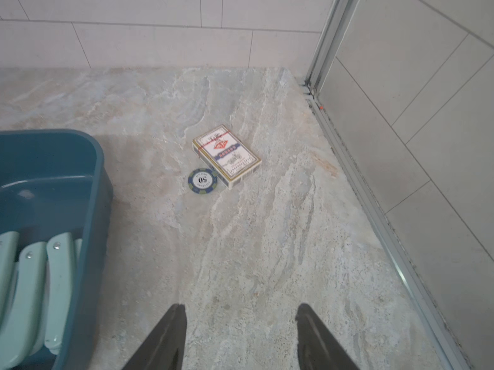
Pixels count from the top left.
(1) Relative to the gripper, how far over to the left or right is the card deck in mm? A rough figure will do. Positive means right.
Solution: -21
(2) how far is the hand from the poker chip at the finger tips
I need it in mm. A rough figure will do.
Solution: 216
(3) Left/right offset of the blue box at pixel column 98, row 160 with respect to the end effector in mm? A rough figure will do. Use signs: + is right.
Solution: -147
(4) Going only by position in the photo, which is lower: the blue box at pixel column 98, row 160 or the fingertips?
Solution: the fingertips
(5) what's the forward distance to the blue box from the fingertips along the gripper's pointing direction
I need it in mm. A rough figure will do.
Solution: 146
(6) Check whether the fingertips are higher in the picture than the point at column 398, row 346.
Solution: yes
